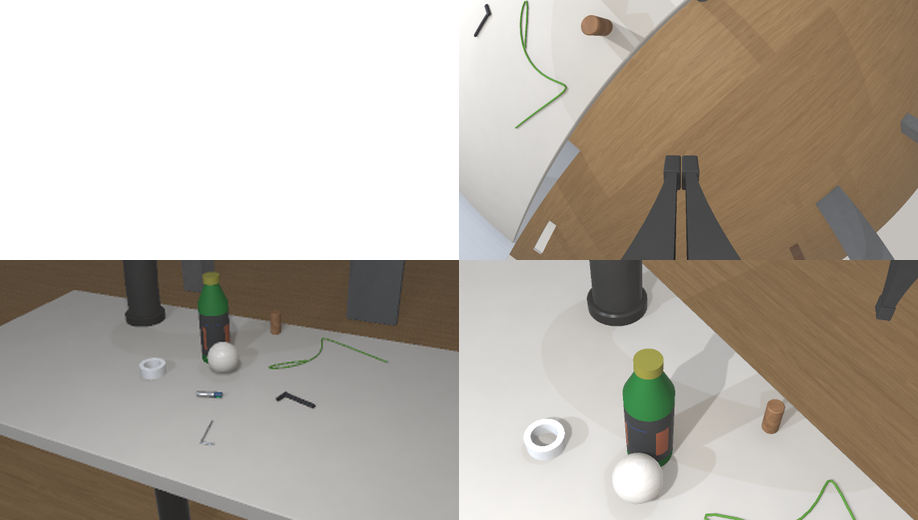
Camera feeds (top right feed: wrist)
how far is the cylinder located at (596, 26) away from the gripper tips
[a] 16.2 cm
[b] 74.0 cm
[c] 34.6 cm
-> a
